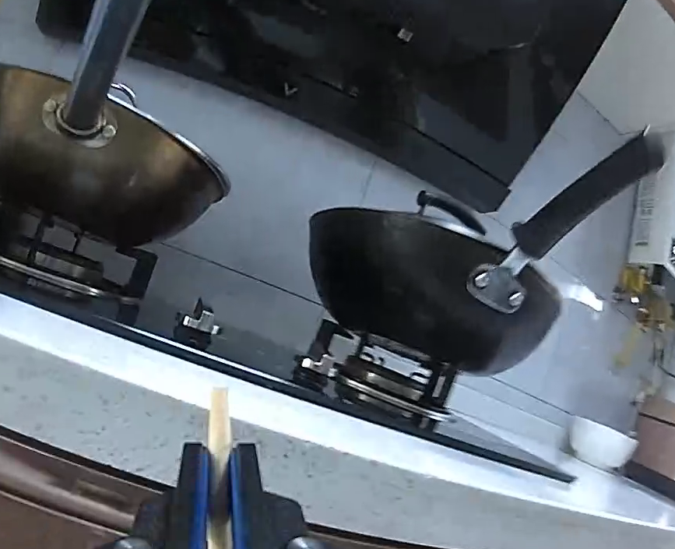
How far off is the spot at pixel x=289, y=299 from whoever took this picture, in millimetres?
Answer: 815
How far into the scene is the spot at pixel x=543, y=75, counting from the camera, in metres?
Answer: 0.73
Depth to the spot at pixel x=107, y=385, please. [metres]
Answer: 0.18
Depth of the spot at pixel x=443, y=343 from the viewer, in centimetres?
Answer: 49
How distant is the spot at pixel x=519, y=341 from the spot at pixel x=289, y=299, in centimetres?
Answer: 43
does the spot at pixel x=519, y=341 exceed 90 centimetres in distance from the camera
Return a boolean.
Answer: false
